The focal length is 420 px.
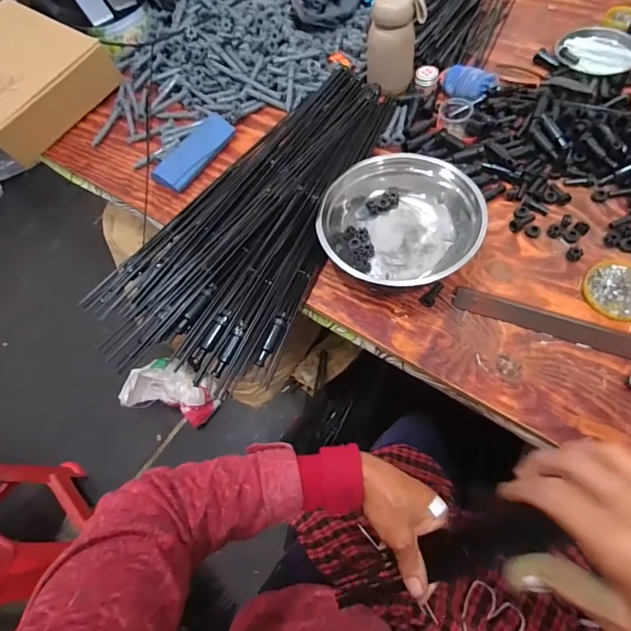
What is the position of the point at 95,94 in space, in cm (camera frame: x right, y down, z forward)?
(-44.4, -44.6, 84.1)

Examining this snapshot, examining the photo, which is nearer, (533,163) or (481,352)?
(481,352)

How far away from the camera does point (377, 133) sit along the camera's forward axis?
703 millimetres

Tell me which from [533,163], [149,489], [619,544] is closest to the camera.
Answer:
[619,544]

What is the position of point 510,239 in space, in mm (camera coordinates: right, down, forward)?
(278, -109, 596)

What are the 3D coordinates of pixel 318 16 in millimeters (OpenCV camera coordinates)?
(6, -597, 832)

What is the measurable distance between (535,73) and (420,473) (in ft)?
2.371

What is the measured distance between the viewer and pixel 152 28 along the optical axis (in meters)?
0.897

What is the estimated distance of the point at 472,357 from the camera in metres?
0.524

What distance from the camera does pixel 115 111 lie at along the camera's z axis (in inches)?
32.59

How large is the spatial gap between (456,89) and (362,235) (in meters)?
0.339

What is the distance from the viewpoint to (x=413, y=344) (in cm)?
53.9

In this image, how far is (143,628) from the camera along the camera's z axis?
0.255 meters

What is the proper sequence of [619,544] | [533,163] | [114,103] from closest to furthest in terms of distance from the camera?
[619,544], [533,163], [114,103]

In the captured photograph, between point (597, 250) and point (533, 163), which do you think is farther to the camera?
point (533, 163)

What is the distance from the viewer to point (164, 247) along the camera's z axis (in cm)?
60.3

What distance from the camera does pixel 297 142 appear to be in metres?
0.650

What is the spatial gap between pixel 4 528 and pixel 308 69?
138.7 centimetres

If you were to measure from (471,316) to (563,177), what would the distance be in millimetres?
287

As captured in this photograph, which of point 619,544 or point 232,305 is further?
point 232,305

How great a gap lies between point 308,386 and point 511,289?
29.67 inches

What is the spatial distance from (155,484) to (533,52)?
93.3cm

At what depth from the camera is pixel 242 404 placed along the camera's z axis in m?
1.300
